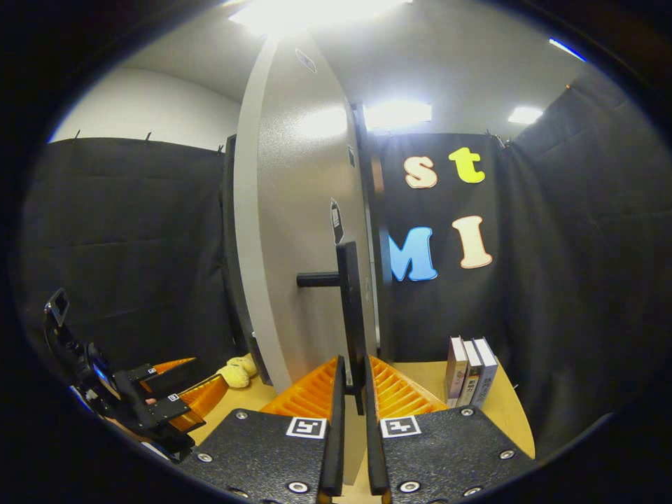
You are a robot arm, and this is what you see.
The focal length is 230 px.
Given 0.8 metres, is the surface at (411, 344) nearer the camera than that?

no

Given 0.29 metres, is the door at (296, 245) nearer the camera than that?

yes

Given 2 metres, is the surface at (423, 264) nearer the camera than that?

yes

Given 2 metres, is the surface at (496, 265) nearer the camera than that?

yes

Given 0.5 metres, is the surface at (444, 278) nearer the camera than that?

no

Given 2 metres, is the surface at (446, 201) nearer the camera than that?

yes

